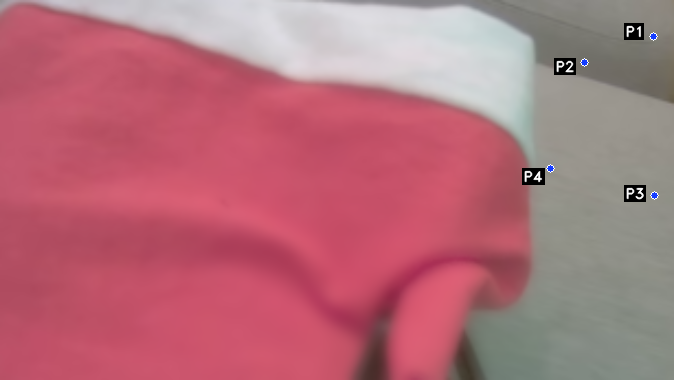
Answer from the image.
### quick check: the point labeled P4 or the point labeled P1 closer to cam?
point labeled P4

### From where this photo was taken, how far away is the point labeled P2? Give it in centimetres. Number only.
40.1

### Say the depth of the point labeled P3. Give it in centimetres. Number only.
20.4

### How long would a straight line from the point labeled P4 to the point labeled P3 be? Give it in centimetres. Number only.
5.2

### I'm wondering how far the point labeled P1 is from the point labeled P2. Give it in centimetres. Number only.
6.9

